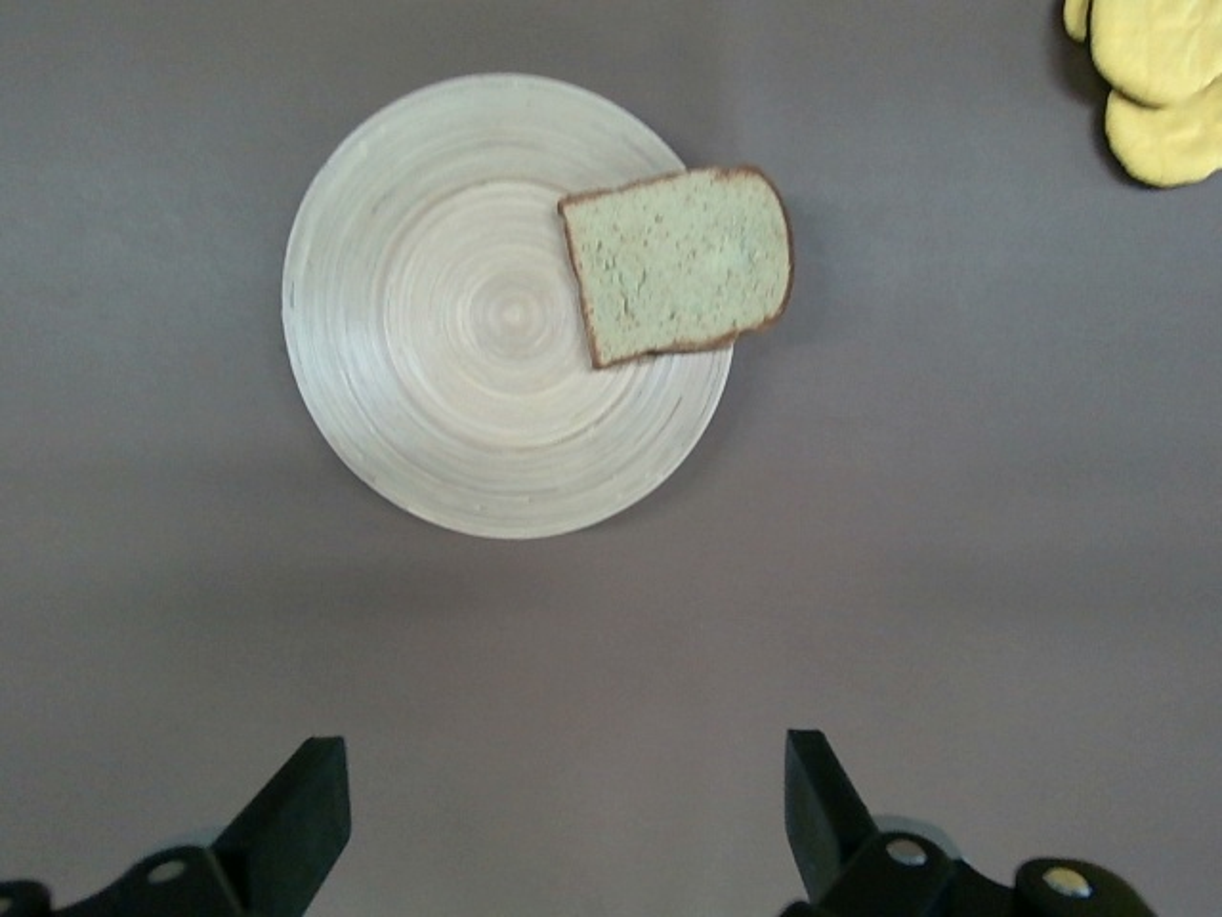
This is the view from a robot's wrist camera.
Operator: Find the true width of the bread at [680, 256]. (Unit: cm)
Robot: That'd be about 14.0 cm.
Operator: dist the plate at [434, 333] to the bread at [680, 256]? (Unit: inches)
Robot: Close to 7.1 in.
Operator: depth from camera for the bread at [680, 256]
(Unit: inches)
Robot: Maybe 18.4 in.
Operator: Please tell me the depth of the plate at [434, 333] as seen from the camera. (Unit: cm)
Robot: The camera is 51.9 cm from the plate at [434, 333].
